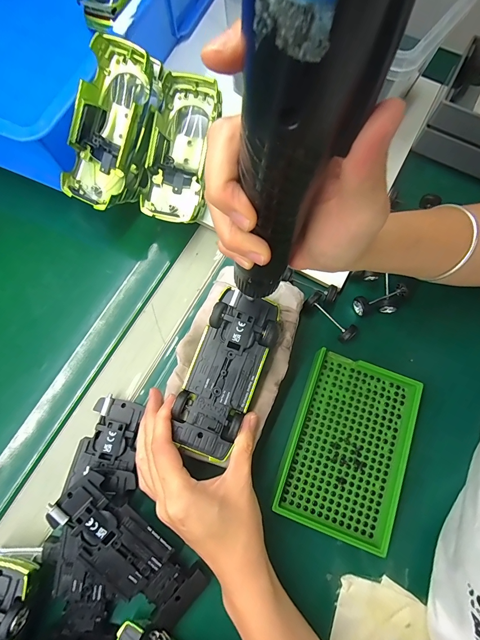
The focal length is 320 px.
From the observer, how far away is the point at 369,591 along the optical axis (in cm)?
24.9

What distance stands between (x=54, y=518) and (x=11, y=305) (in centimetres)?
20.1

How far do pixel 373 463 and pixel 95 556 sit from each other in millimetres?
224

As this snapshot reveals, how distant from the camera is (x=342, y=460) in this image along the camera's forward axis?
0.26 meters

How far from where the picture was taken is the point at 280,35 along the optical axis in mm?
76

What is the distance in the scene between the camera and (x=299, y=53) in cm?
7.8

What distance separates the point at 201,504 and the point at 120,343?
0.541 feet

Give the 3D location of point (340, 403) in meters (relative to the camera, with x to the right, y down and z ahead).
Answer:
(0.087, 0.072, 0.277)

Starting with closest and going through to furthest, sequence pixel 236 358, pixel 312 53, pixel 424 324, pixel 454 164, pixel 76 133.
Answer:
pixel 312 53 → pixel 236 358 → pixel 76 133 → pixel 424 324 → pixel 454 164

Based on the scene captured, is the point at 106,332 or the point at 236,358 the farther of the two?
the point at 106,332

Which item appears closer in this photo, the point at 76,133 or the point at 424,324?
the point at 76,133

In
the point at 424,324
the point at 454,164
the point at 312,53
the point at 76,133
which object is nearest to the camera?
the point at 312,53

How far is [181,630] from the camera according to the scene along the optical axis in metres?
0.25

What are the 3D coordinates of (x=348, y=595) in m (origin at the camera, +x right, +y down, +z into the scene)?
(0.085, 0.216, 0.248)

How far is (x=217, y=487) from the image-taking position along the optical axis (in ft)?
0.72

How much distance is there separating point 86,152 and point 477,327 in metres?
0.41

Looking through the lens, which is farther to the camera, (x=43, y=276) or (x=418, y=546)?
(x=43, y=276)

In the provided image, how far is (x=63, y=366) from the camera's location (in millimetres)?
302

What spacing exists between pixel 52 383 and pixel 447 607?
0.35 meters

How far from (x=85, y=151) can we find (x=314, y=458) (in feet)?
1.12

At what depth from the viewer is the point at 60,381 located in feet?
0.98

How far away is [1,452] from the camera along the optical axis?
28.0 cm

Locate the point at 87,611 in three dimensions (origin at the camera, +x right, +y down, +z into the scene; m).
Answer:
(-0.113, 0.215, 0.235)
